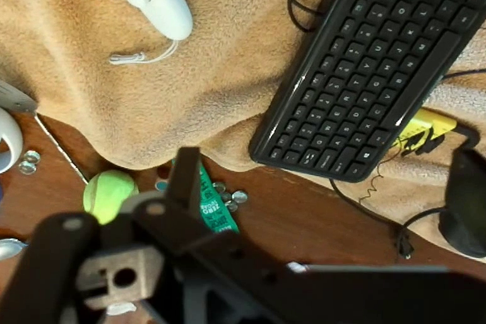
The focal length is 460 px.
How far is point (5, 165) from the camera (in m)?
0.523
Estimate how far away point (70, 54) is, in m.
0.431
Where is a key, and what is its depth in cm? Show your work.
Pixel: (446, 45)
Endpoints: (390, 127), (454, 33)
Apparent size = √((454 - 390)² + (127 - 33)²) = 114 px
Actual size ≈ 10.8 cm
Depth = focal length · actual size / apparent size = 460 · 10.8 / 114 = 43.6 cm
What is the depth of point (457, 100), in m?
0.471
